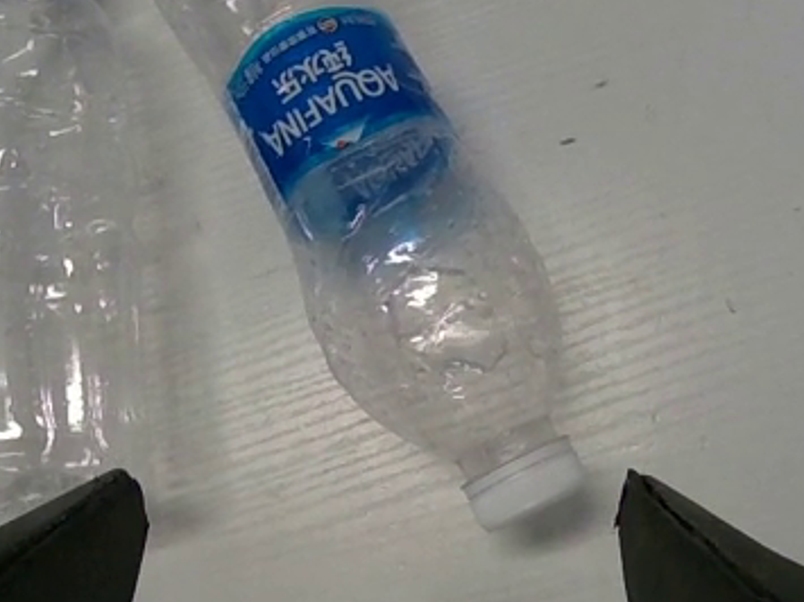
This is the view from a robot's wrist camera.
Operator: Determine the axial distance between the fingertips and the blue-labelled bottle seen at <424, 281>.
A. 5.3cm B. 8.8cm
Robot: B
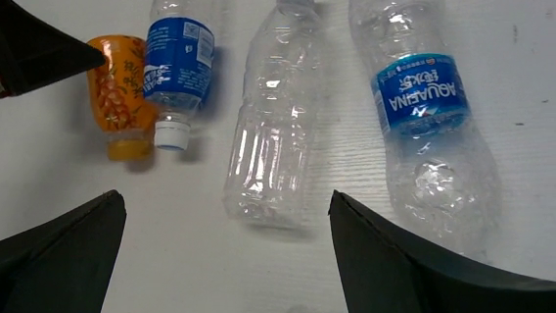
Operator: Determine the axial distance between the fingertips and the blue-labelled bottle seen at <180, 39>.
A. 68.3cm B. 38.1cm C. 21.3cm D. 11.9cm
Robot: C
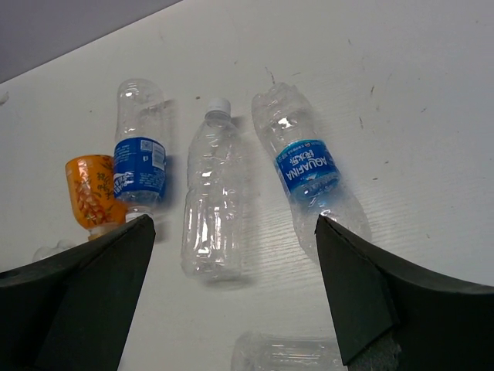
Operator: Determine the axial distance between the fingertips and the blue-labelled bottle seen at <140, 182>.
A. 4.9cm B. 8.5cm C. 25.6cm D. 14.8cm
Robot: D
